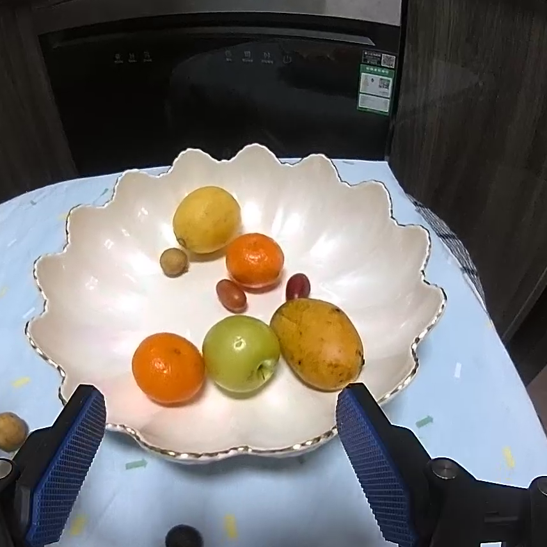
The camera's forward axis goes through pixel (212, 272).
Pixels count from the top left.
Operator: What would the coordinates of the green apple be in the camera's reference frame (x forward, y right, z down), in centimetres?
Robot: (22.9, 1.2, 3.6)
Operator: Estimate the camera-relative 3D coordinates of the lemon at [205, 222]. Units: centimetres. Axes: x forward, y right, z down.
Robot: (31.1, -1.1, -5.0)
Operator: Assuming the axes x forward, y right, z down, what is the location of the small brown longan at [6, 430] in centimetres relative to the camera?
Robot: (22.7, -14.5, 9.9)
